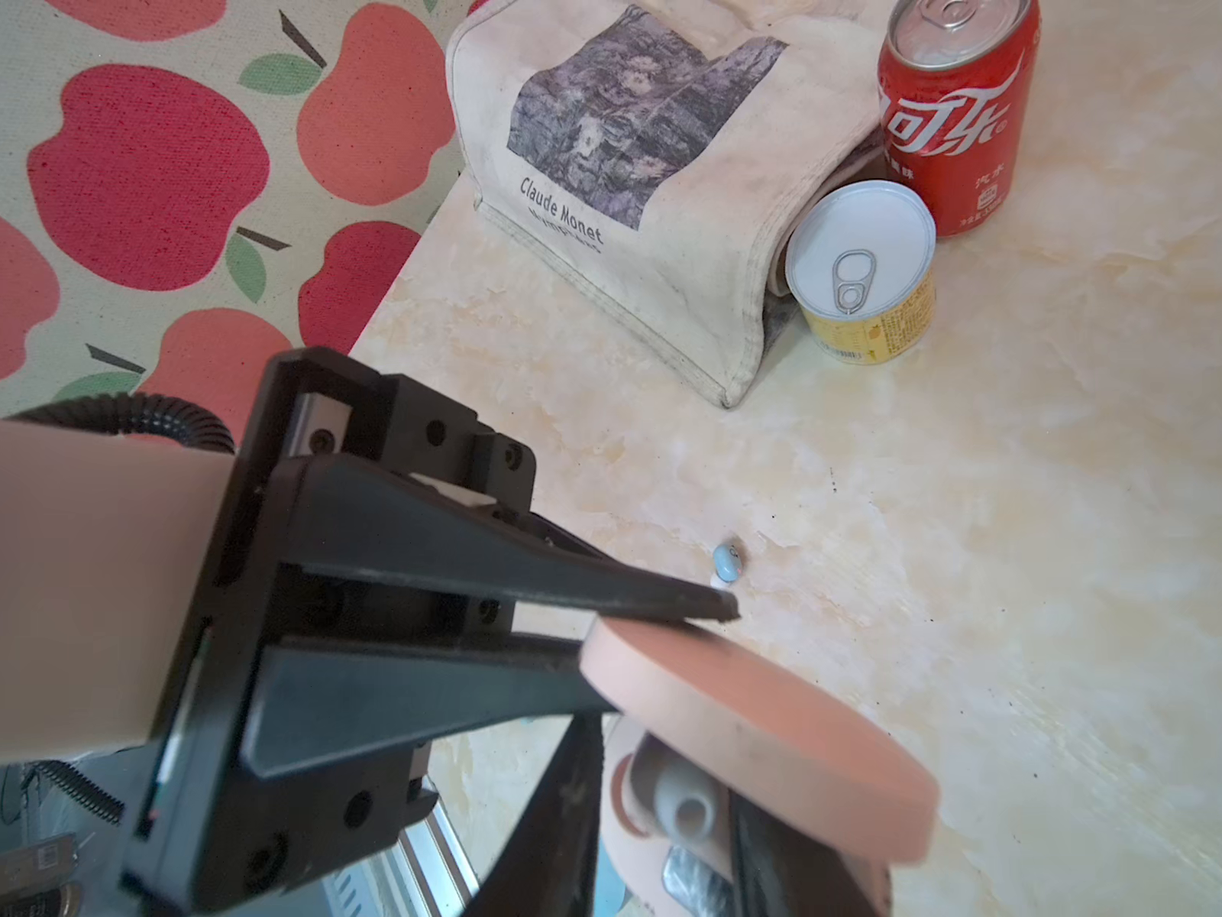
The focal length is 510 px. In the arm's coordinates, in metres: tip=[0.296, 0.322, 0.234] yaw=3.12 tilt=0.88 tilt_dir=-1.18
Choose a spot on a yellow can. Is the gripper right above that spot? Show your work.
Yellow can: pixel (861, 250)
Where the gripper would land: (836, 665)
Error right in the image ≈ 0.041 m
Error up in the image ≈ 0.194 m
Image right, in the arm's axes = (cos(yaw), sin(yaw)) = (cos(3.12), sin(3.12)) = (-1.000, 0.022)
Image up, in the arm's axes = (-sin(yaw), cos(yaw)) = (-0.022, -1.000)
Move = error right * image right + error up * image up = 0.041 * (-1.000, 0.022) + 0.194 * (-0.022, -1.000) = (-0.045, -0.193) m
Goal = tip + move = (0.296, 0.322) + (-0.045, -0.193) = (0.251, 0.129) m
Distance to move = sqrt((-0.045)^2 + (-0.193)^2) = 0.198 m
Lined up (within 0.02 m)? 0.198 >= 0.02, so no
